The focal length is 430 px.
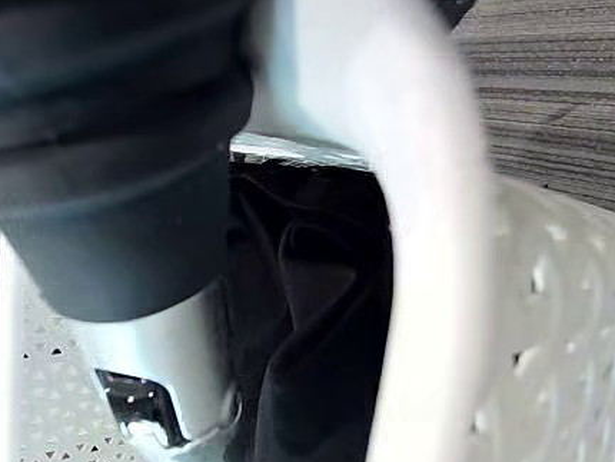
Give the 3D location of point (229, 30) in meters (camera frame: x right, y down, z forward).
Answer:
(-0.010, -0.026, 0.055)

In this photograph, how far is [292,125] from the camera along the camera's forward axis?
66 mm

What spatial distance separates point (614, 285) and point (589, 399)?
0.021m

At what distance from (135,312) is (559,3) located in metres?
0.693

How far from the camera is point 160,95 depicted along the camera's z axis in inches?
2.02

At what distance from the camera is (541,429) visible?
7.4 cm

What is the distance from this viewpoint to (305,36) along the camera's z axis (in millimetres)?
59

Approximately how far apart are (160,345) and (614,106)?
62.5 centimetres

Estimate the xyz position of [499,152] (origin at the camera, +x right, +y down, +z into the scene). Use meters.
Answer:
(0.271, -0.112, 0.643)

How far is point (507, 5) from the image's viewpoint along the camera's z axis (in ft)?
2.083

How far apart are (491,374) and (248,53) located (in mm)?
57

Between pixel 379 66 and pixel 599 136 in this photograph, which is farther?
pixel 599 136

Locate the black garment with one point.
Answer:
(316, 343)

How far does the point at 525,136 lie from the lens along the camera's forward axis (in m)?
0.616

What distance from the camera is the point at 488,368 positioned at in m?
0.063

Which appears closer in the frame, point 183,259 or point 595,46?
point 183,259

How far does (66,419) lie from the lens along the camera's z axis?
18.1cm

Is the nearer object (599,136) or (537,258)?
(537,258)
